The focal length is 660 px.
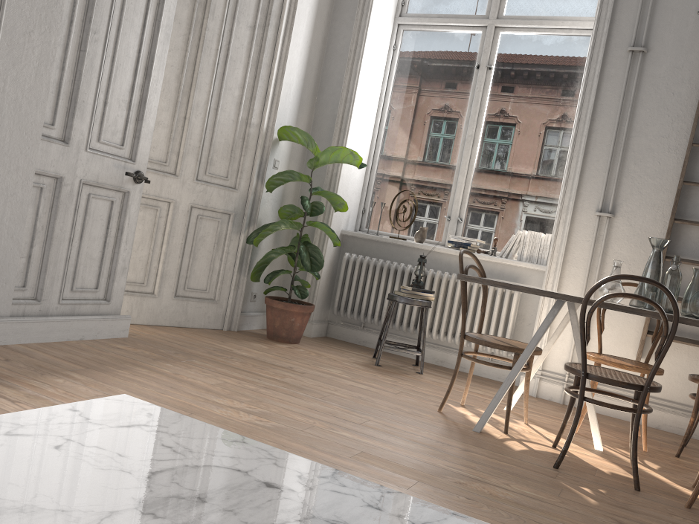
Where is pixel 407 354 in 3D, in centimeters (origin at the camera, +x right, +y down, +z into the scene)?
(47, 77, 543)

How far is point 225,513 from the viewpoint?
3.18 ft

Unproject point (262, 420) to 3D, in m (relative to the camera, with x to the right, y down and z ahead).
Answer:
(-0.38, 0.69, 2.87)

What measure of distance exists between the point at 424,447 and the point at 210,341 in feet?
6.69

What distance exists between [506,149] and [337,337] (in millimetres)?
2128

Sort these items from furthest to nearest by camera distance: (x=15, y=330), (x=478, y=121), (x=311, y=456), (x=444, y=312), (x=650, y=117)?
1. (x=478, y=121)
2. (x=444, y=312)
3. (x=650, y=117)
4. (x=15, y=330)
5. (x=311, y=456)

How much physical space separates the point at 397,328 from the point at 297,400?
2115mm

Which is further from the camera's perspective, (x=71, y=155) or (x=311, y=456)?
(x=71, y=155)

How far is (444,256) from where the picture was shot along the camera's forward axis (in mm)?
5363

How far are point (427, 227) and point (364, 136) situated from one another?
1.01m

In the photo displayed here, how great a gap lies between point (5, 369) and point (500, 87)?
13.9ft

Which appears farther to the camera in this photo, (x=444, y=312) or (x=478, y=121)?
(x=478, y=121)

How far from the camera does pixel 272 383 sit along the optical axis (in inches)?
142

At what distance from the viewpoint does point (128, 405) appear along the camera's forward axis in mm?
1405

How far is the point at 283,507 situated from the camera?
1.03m

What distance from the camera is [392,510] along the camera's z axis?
1.10 metres

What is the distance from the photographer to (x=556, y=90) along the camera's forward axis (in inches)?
208

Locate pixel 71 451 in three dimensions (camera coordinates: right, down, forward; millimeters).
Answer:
(-461, 315, 1096)

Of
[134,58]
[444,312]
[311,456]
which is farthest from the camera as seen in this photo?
[444,312]

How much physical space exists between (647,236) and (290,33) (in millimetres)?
2999

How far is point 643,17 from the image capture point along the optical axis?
4566 mm

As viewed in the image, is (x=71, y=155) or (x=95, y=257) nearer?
(x=71, y=155)

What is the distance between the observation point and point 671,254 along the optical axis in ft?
14.4
